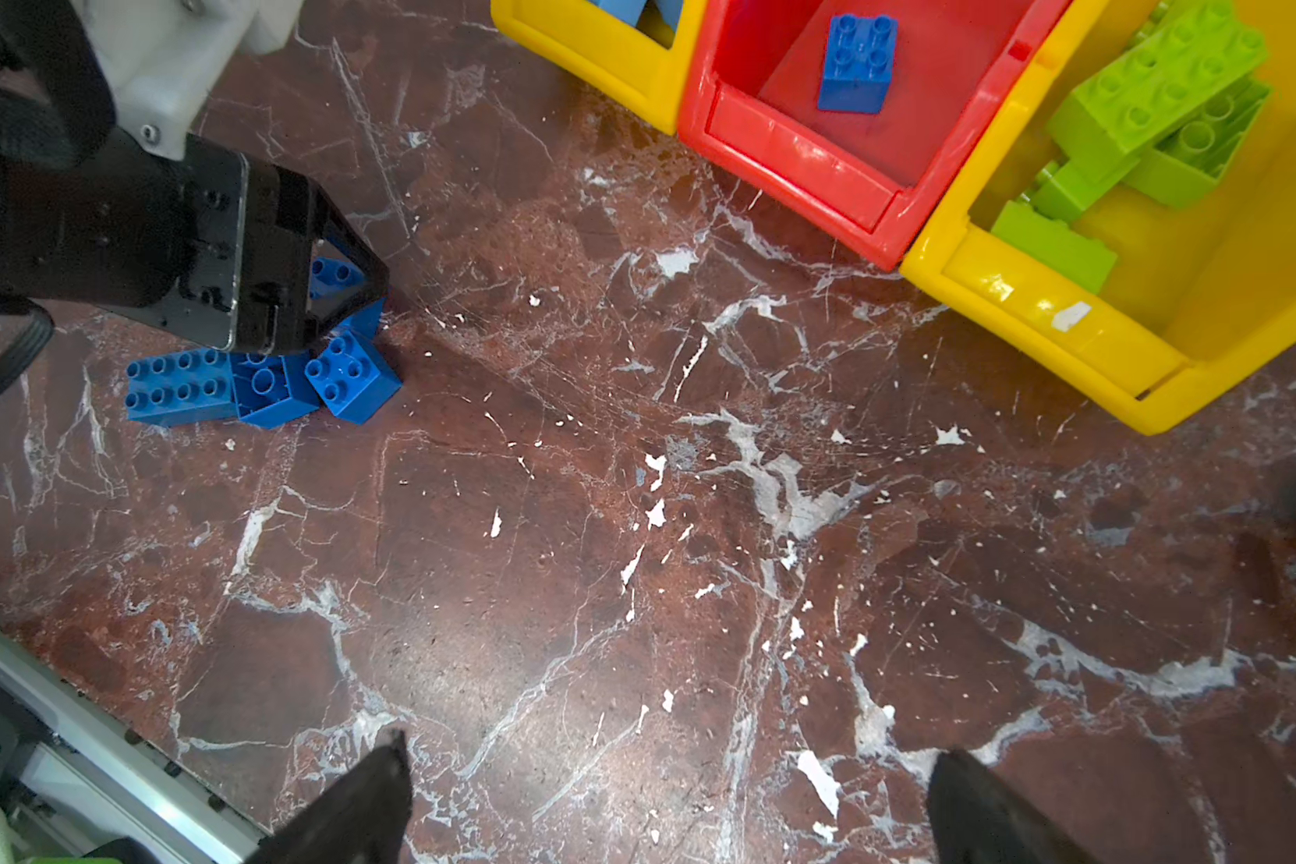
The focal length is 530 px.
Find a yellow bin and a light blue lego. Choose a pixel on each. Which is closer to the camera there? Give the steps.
Yellow bin: pixel (1235, 270), depth ≈ 21.3 cm
Light blue lego: pixel (861, 40), depth ≈ 25.3 cm
Comparison: 21.3 < 25.3
Answer: yellow bin
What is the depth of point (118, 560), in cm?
29.9
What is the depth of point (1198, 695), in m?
0.22
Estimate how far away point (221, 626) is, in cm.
28.5
